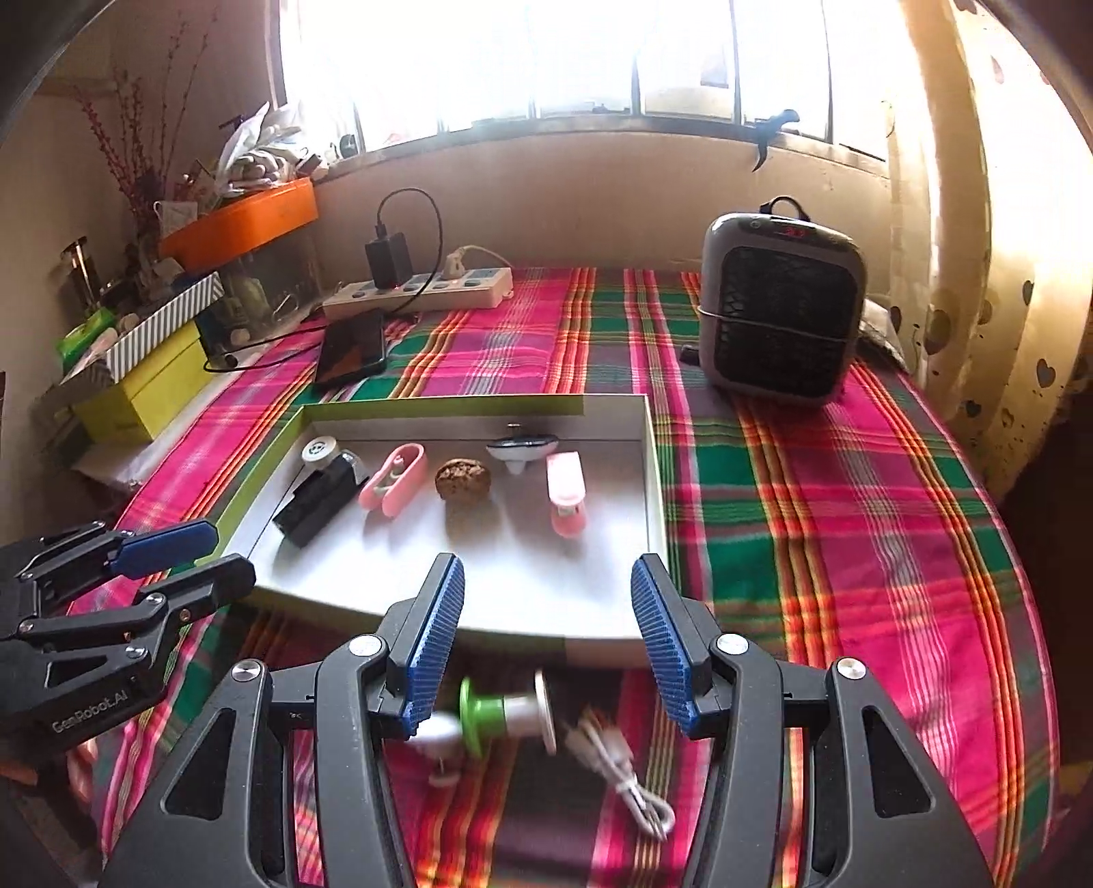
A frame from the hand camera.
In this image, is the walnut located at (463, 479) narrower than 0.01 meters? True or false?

False.

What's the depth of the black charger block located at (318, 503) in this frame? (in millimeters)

220 millimeters.

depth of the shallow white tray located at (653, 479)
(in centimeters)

20.1 centimeters.

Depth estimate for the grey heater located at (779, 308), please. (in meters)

0.230 meters.

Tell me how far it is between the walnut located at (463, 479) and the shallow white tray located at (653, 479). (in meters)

0.097 meters.

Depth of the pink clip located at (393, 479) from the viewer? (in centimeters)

23.9 centimeters.

